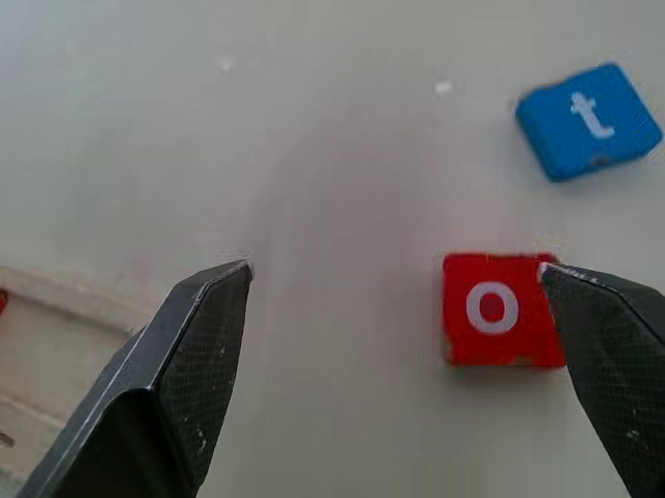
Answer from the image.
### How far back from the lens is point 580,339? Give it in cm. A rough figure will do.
About 8 cm from the camera.

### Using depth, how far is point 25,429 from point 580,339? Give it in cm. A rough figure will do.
Straight line: 17 cm.

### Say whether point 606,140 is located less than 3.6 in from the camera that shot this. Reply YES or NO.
NO.

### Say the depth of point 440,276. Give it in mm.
Its depth is about 129 mm.

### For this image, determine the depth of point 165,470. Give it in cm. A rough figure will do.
It's about 6 cm away.

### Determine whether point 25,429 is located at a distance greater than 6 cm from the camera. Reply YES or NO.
YES.

